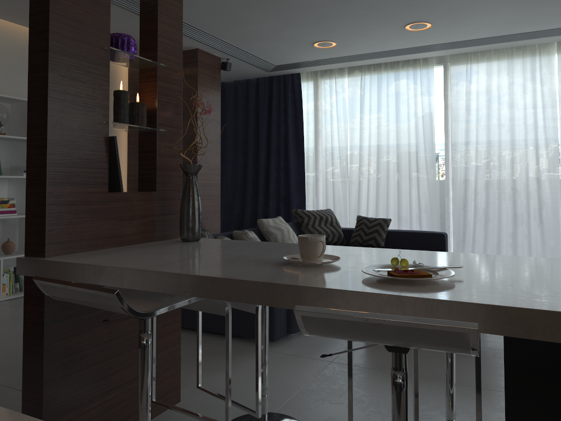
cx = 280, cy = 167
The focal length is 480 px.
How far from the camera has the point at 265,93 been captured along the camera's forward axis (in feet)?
22.5

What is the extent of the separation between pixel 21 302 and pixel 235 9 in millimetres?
3161

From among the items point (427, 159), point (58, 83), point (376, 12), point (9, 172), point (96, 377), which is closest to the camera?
point (58, 83)

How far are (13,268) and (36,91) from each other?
338 cm

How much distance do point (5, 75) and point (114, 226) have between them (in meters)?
3.52

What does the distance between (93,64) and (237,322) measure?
196 centimetres

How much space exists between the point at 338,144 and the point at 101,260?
5.05 meters

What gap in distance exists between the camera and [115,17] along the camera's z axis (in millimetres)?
4429

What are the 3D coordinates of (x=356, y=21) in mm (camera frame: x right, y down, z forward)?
(718, -1372, 4544)

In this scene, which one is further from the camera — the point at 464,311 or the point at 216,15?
the point at 216,15

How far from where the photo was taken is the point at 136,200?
2.03 metres

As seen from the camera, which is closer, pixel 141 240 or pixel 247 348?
pixel 141 240

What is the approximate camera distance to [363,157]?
6243 mm

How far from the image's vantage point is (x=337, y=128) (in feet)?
21.0

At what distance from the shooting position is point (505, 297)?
1.04 meters

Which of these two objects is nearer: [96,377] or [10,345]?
[96,377]

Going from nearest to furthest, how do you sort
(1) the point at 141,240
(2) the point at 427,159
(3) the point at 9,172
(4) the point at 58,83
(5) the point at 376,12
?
(4) the point at 58,83 < (1) the point at 141,240 < (5) the point at 376,12 < (3) the point at 9,172 < (2) the point at 427,159

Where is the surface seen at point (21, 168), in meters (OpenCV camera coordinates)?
(-2.42, 0.01, 4.52)

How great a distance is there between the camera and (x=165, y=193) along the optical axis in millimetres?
2190

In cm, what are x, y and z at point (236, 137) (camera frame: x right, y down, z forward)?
(-65, -43, 709)

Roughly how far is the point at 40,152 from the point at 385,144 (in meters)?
4.98

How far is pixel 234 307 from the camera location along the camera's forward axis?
1814 millimetres

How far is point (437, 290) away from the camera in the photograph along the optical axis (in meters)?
1.11
